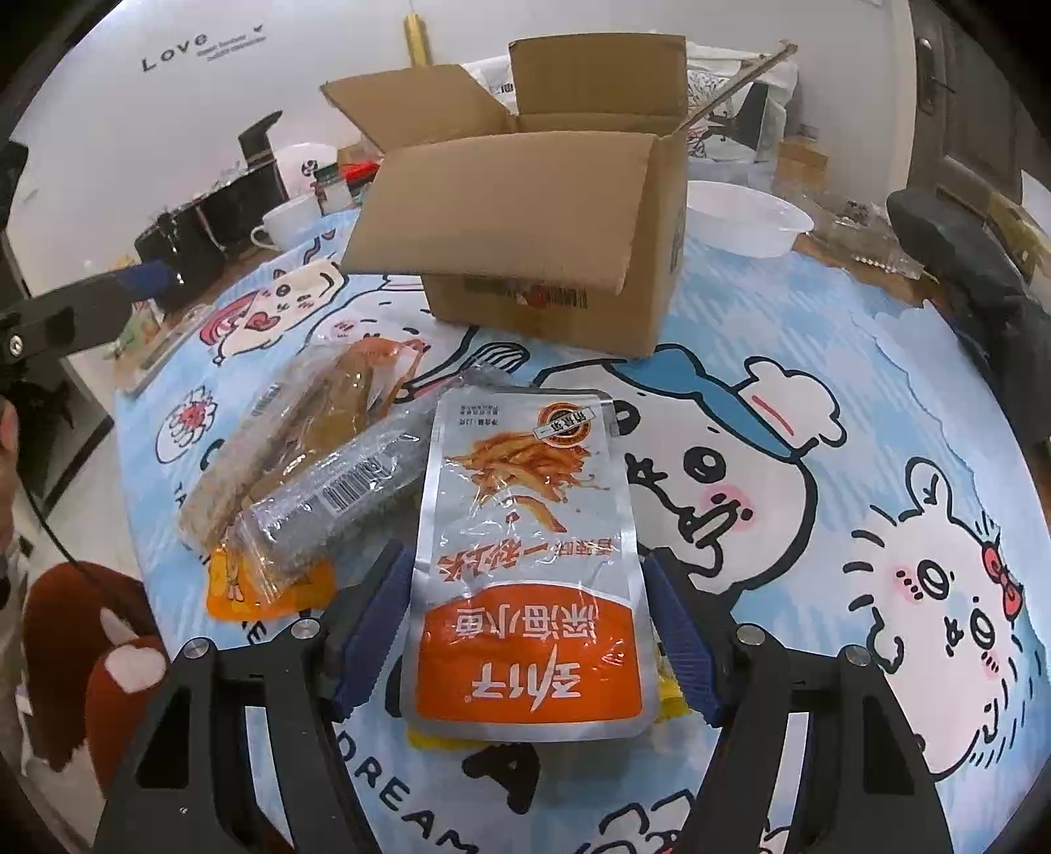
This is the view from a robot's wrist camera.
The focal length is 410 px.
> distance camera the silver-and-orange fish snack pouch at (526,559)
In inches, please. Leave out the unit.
4.3
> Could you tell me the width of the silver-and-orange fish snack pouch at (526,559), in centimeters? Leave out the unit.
6.5
